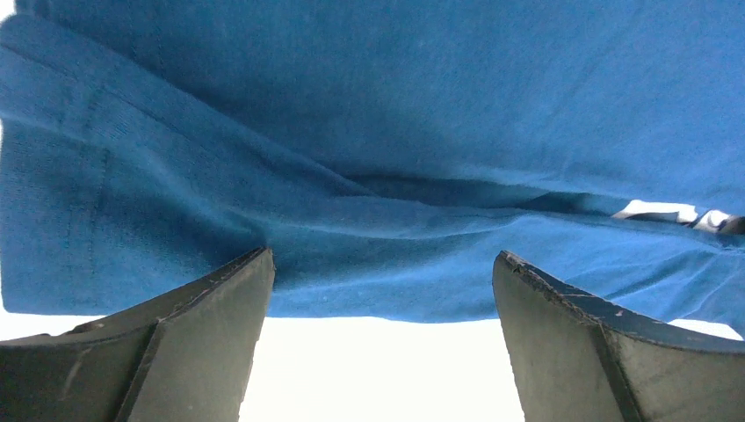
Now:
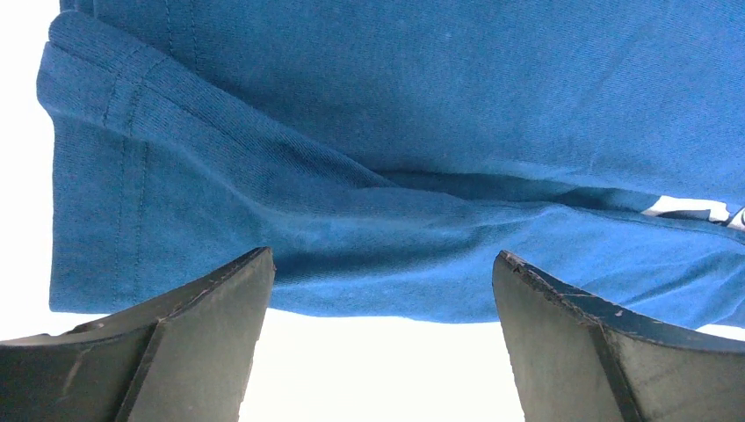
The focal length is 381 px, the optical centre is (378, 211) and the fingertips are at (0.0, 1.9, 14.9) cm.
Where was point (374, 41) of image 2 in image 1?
[346, 49]
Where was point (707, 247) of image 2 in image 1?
[675, 248]
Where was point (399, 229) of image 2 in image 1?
[371, 236]
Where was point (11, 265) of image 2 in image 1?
out of view
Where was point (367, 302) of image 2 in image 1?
[342, 305]
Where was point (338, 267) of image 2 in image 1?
[311, 272]
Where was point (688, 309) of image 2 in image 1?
[657, 306]
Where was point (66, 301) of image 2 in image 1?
[22, 305]
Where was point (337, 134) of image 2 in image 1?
[309, 141]
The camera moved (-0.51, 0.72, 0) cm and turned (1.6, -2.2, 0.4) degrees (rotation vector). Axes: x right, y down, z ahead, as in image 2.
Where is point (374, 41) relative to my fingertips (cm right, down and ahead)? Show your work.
Match in image 1: (346, 49)
Lens distortion: small
Without the rotation = (346, 49) rotated by (-1.6, 2.2, -0.4) degrees = (360, 62)
Parallax in y = 62 - 41 = 21 px
Pixels from centre = 62 - 211 = -149 px
Depth = (focal length * move down - pixels from centre * move ahead) / parallax = (381 * 0.72 - (-149) * 0) / 21 = (274.32 - 0) / 21 = 274.32 / 21 = 13.1 cm
Right of the camera = (x - centre x) * depth / focal length = (374 - 378) * 13.1 / 381 = -0.1 cm
Down from the camera = (y - centre y) * depth / focal length = (41 - 211) * 13.1 / 381 = -5.8 cm
From the fingertips = (right, down, depth) - fingertips = (-0.1, -5.8, 13.1) - (0.0, 1.9, 14.9) = (-0.1, -7.7, -1.8) cm
Between the fingers? no
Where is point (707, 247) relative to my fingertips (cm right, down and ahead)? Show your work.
Match in image 1: (675, 248)
Lens distortion: small
Without the rotation = (675, 248) rotated by (-1.6, 2.2, -0.4) degrees = (701, 258)
Parallax in y = 258 - 247 = 11 px
Pixels from centre = 258 - 211 = 47 px
Depth = (focal length * move down - pixels from centre * move ahead) / parallax = (381 * 0.72 - 47 * 0) / 11 = (274.32 - 0) / 11 = 274.32 / 11 = 24.9 cm
Right of the camera: about 21.8 cm
Down from the camera: about 2.4 cm
From the fingertips = (right, down, depth) - fingertips = (21.8, 2.4, 24.9) - (0.0, 1.9, 14.9) = (21.8, 0.5, 10.0) cm
Between the fingers? no
